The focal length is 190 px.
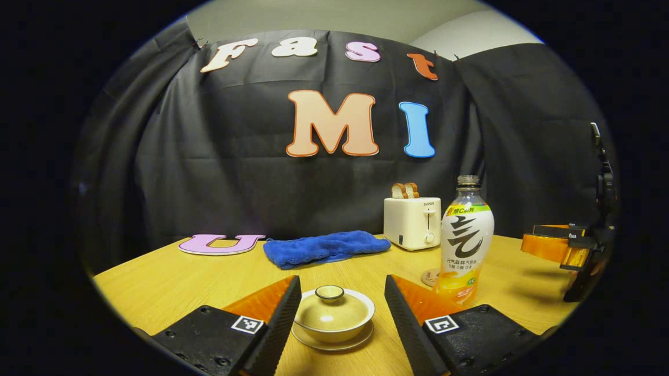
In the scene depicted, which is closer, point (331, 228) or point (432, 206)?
point (432, 206)

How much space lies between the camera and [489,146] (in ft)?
2.08

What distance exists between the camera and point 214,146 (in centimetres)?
58.8

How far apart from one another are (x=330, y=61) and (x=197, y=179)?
822mm

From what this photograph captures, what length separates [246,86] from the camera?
61.8 centimetres

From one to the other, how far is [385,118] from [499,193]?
2.108 feet

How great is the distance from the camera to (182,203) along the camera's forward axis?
0.54 meters

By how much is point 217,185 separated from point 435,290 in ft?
2.35

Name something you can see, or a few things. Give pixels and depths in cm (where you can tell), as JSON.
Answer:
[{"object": "folded blue towel", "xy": [325, 248], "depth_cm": 43.7}, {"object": "water bottle", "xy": [464, 239]}, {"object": "round coaster", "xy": [429, 277], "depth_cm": 26.2}, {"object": "wooden counter", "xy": [163, 280]}, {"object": "white toaster", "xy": [411, 222], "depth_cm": 43.8}, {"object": "teacup", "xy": [333, 321], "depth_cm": 12.0}]

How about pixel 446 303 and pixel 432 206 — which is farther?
pixel 432 206

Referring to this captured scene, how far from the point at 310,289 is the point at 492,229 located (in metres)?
0.28

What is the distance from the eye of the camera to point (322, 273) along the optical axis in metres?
0.34

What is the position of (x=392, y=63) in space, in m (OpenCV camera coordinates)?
(0.294, -0.764, 0.747)

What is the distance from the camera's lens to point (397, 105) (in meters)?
0.73

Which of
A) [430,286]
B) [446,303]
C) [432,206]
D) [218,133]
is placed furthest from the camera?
[218,133]

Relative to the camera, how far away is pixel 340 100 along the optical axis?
686 mm

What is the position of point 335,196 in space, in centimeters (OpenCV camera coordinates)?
(0.2, 3.4, 67.8)

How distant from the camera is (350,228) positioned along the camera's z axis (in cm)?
68.3
